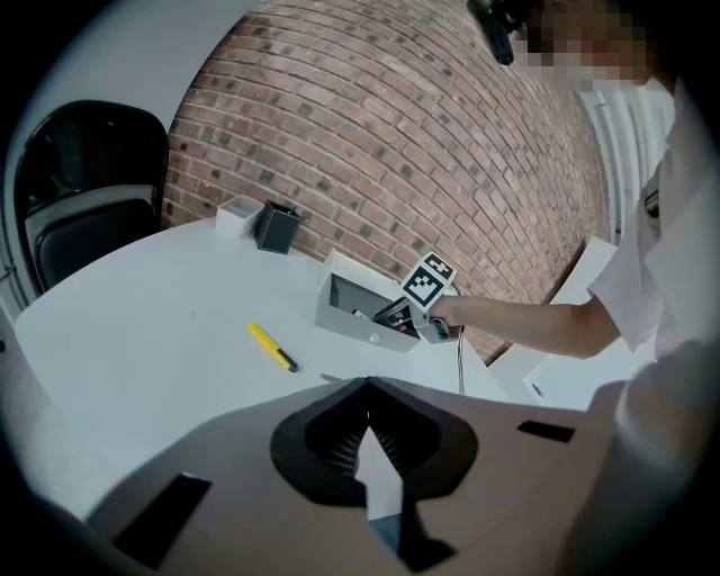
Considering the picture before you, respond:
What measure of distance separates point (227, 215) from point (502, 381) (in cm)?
167.4

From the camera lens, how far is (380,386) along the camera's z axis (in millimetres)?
91

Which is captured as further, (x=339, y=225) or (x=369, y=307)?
(x=339, y=225)

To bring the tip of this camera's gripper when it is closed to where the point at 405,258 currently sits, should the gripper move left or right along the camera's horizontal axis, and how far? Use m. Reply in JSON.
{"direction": "right", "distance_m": 0.153}

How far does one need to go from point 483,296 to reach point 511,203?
466 millimetres

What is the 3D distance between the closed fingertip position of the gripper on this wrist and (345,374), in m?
0.173

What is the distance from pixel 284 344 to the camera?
0.782ft

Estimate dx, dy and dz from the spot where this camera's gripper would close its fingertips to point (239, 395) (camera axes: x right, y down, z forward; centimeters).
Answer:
(-14.5, 6.3, 3.6)

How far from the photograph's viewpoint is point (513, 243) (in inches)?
25.07

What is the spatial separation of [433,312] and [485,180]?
23.65 inches

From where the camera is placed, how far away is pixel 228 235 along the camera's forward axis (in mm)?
372

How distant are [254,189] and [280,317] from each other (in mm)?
447

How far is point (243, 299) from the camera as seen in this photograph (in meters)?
0.256

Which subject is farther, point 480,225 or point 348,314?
point 480,225

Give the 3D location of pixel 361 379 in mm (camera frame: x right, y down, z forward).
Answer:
(-1, 56, 100)

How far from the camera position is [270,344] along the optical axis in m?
0.215

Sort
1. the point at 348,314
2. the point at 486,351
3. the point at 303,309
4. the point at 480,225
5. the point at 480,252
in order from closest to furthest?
the point at 348,314 → the point at 303,309 → the point at 480,225 → the point at 480,252 → the point at 486,351

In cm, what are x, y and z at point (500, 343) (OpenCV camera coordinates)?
(101.9, 39.4, 102.8)

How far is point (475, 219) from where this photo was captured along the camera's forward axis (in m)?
0.569

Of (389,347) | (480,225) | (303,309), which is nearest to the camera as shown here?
(303,309)

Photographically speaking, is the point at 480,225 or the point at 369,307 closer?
the point at 369,307

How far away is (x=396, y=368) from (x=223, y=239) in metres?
0.517

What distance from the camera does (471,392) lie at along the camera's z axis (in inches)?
16.22

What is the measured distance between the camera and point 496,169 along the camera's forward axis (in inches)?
18.47

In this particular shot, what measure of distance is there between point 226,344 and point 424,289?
0.992ft

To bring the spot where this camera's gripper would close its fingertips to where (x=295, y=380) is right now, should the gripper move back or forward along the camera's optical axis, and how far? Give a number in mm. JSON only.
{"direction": "forward", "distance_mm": 93}

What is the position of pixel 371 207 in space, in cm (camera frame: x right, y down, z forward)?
(3.0, -27.1, 51.8)
